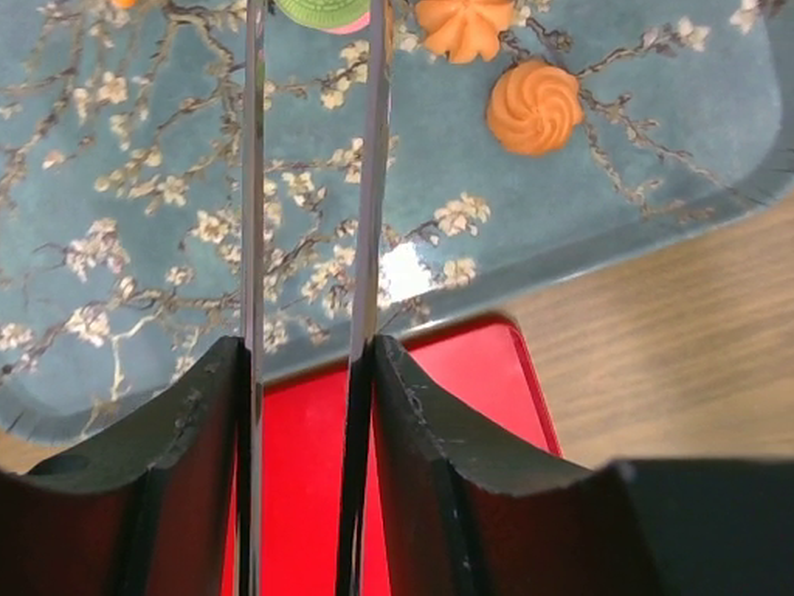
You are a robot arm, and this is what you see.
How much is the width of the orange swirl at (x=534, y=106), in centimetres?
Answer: 4.0 cm
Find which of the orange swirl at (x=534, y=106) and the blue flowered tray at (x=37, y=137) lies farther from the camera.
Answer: the blue flowered tray
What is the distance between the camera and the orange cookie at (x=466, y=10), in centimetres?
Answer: 26.1 cm
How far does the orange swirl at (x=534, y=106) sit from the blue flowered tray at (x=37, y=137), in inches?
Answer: 9.7 in
